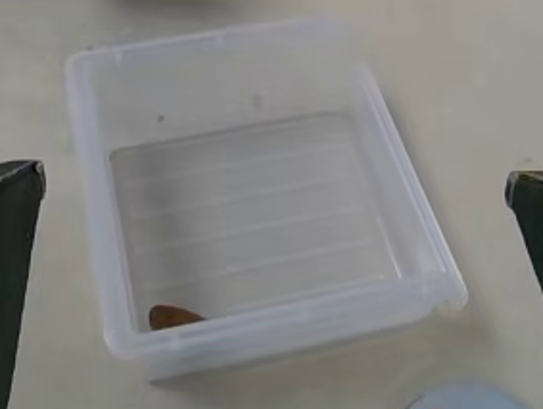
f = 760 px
viewer distance to point <177, 22> (millimetres) = 312
sensor-to-point <292, 381> distance (millimetres) = 240
est. distance point <12, 223> to point <377, 68> (millimetres) = 234
deeper object, point <426, 408> vs point <12, 223> = point <426, 408>
measured distance point <292, 381> to point <177, 22> (millimetres) = 156
range point <426, 408> to point <10, 79> (millimetres) = 190
